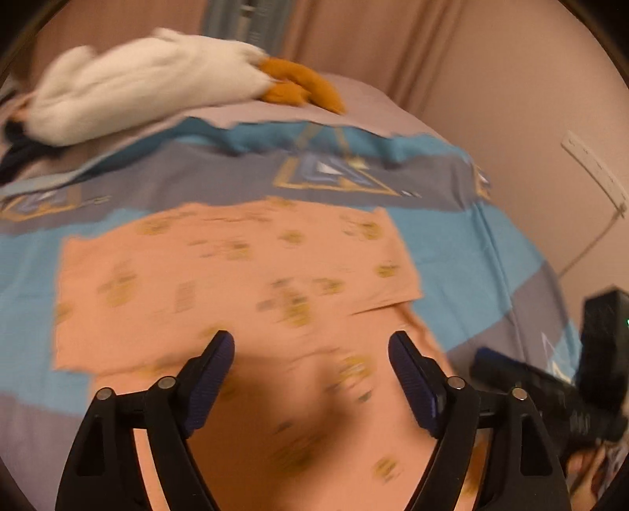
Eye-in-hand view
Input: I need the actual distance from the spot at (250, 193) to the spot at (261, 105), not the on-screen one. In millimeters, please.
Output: 230 mm.
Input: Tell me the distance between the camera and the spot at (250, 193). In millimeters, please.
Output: 329 mm.
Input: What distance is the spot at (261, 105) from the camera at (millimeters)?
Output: 397 mm.
